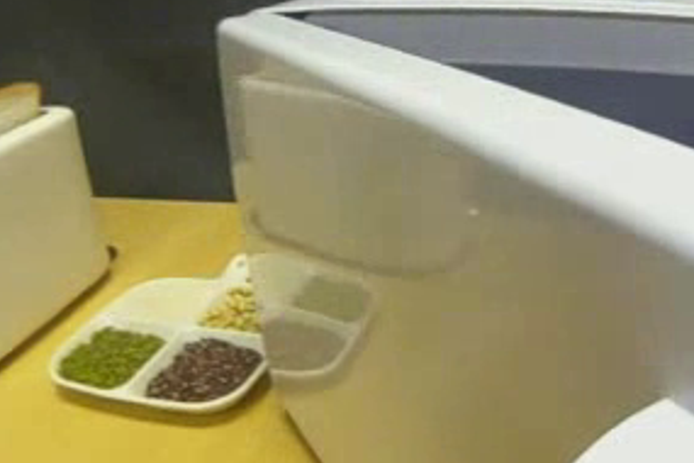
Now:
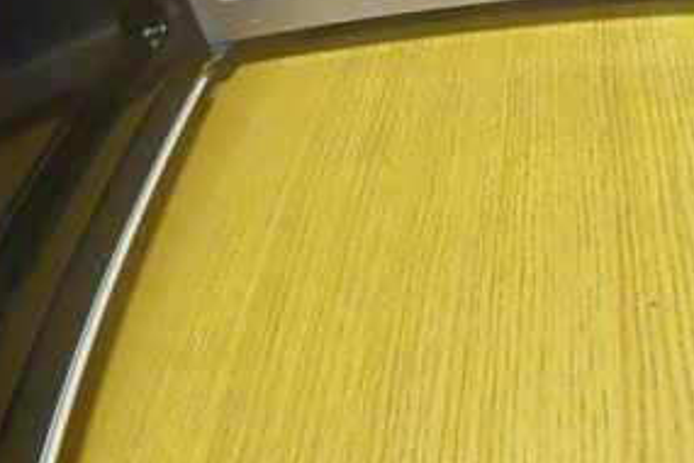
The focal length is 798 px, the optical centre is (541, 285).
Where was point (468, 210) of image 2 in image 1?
out of view
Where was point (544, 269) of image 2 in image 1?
out of view
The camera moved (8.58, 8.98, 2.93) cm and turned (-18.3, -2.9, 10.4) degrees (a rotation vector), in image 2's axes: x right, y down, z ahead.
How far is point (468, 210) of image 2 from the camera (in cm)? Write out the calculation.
Match in image 1: out of view, so can't triangulate
Depth ~ 30.3 cm
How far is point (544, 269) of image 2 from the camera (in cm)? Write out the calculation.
Match in image 1: out of view, so can't triangulate
Depth ~ 27.6 cm
